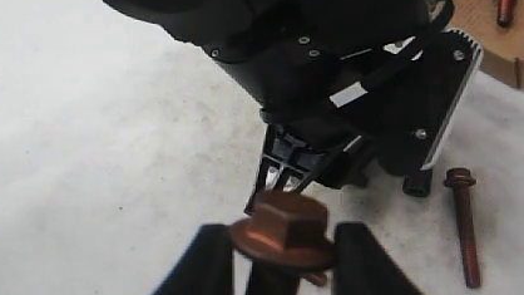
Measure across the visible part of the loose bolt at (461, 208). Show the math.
True size ≈ 7.3 cm
Edge pixels: (459, 167), (465, 284)
Size in the image = sqrt((465 - 459)^2 + (284 - 167)^2) = 117 px
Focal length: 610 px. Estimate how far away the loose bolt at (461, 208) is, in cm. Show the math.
Distance = focal length * true size / size in the image = 610 * 7.3 / 117 = 38.1 cm
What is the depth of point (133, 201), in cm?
49.2
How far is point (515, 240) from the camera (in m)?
0.388
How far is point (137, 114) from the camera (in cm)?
53.4
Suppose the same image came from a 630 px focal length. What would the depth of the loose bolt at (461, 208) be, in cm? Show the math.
Distance = focal length * true size / size in the image = 630 * 7.3 / 117 = 39.3 cm
